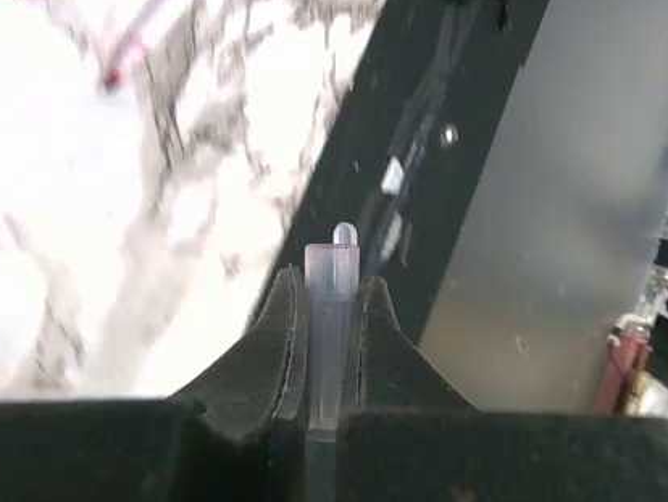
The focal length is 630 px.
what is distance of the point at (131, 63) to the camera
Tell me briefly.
The camera is separated from the point at (131, 63) by 0.193m.
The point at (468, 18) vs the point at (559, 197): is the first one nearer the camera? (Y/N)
Y
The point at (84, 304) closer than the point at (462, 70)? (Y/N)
Y
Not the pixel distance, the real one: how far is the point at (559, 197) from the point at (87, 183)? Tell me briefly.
The segment joining the point at (559, 197) and the point at (87, 183) has a length of 0.346m.
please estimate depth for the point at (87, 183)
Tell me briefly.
The depth of the point at (87, 183) is 0.195m.
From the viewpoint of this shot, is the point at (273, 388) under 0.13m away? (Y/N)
Y
